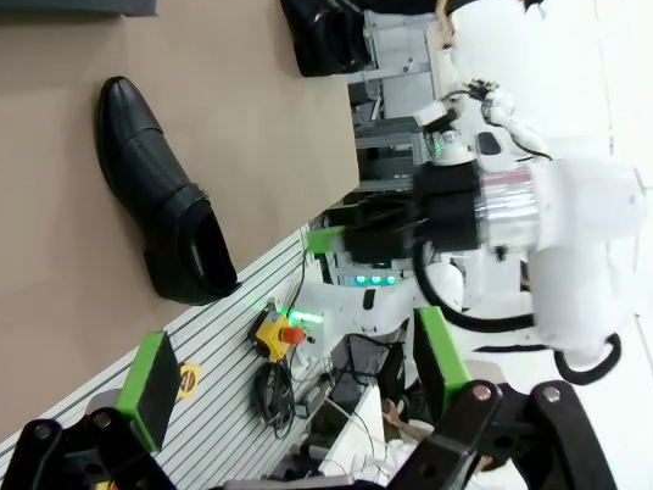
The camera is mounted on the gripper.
To slide the shoe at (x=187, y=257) toward the centre of the photo, which side of it should I push, right or left?
left

Should a rope on the shoe be pulled leftwards to centre it in the frame?
no

